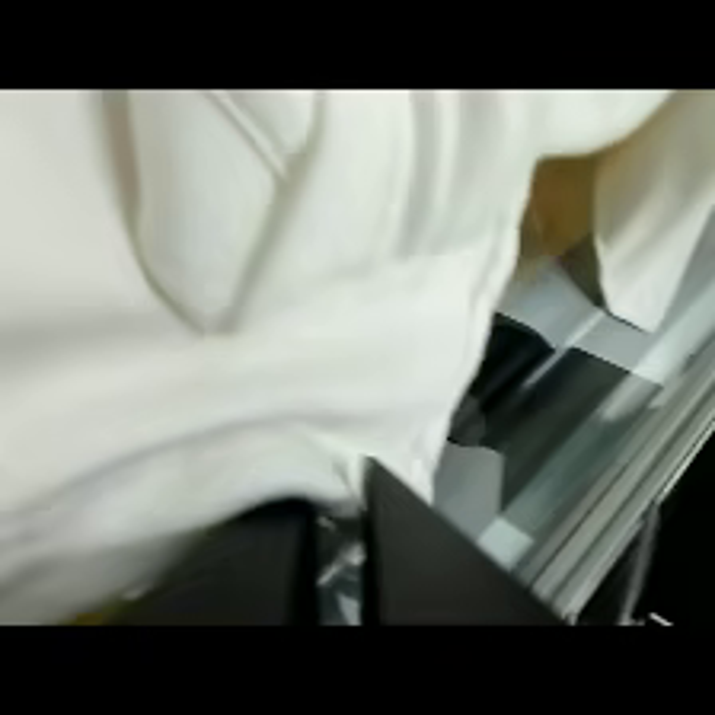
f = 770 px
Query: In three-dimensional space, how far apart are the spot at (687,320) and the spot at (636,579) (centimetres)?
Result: 15.6
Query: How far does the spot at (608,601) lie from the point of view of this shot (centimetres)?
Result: 42.9
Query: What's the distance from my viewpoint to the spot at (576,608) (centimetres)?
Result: 37.2
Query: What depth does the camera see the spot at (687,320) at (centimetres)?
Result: 42.0
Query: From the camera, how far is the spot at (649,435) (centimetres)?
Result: 44.0
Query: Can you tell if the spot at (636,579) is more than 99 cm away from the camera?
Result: no
